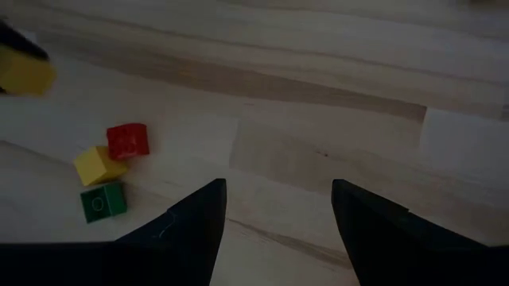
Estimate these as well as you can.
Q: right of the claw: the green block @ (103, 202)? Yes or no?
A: no
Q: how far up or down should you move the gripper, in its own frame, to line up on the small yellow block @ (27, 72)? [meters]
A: up by 0.037
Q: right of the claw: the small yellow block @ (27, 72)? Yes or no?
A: no
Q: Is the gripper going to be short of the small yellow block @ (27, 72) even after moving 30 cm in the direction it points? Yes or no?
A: no
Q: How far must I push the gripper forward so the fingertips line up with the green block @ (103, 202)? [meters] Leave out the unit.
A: 0.118
